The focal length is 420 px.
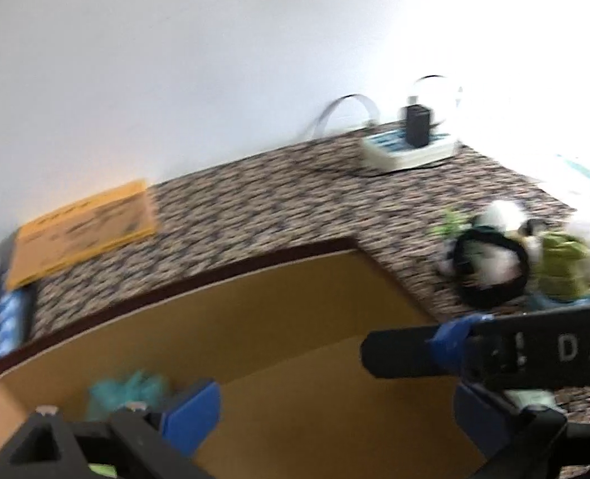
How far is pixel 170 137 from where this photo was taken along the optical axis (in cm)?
67.7

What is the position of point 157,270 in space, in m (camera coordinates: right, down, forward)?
(-0.170, 0.035, 0.494)

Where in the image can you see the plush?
[101,469]

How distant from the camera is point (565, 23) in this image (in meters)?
0.879

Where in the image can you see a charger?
(418, 125)

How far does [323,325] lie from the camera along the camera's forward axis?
1.166 feet

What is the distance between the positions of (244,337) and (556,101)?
1.182 meters

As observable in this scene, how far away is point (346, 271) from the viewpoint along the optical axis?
1.086ft

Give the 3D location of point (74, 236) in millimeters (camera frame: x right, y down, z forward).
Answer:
(-336, -12, 568)

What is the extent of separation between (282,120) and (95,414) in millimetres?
604

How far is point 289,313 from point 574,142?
1304mm

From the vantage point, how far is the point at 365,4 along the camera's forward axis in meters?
0.686

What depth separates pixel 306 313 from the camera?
343mm

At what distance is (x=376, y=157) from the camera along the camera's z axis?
2.132 feet

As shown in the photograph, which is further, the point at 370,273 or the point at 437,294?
the point at 437,294

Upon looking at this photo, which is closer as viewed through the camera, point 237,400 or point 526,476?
point 526,476

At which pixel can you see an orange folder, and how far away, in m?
[81,231], 0.576 m

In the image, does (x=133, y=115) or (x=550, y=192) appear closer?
(x=550, y=192)

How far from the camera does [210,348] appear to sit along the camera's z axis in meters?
0.324

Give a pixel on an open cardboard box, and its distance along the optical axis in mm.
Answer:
(310, 315), 346 mm

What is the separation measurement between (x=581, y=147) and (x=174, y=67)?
1.314m
